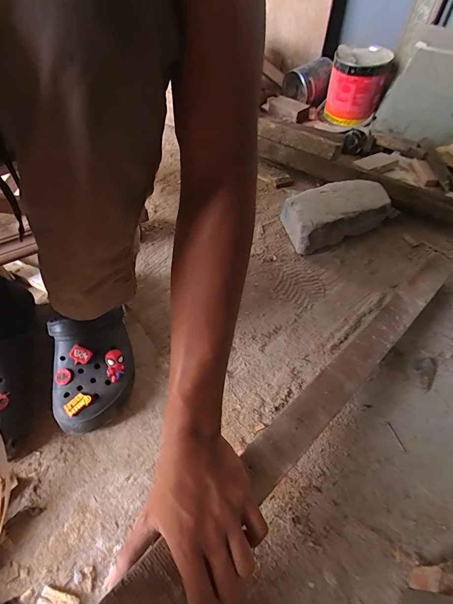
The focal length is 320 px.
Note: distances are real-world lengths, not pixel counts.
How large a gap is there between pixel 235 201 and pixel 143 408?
1.058ft

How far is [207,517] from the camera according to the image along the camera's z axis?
0.859ft

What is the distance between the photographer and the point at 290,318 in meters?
0.545

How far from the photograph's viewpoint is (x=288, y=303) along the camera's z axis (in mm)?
567

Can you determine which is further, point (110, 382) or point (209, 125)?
point (110, 382)

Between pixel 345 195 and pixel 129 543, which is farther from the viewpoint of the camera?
pixel 345 195

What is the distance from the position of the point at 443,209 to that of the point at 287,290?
38.2 cm

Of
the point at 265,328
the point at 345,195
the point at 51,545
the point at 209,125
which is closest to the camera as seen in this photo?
the point at 209,125

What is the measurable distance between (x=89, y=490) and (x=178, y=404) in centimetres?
20.6

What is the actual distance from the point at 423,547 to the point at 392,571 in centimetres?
4.7

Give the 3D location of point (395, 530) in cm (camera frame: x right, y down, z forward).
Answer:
(19.6, 26.4, 37.1)

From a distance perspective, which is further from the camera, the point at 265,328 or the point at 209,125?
the point at 265,328

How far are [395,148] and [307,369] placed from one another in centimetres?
69.8

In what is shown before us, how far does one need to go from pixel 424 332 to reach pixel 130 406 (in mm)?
484

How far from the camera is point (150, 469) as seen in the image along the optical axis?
40.4cm

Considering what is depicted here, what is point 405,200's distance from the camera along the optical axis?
2.136ft

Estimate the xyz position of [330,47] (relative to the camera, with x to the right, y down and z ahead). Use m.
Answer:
(0.314, -0.769, 0.967)

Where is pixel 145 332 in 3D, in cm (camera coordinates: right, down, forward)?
(-13.2, 5.0, 52.3)

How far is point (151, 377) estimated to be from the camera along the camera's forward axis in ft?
1.561

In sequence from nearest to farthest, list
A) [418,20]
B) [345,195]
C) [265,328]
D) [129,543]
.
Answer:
1. [129,543]
2. [265,328]
3. [345,195]
4. [418,20]

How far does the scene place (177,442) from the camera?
0.955ft

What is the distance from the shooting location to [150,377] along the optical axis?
474 mm

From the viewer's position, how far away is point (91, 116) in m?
0.168
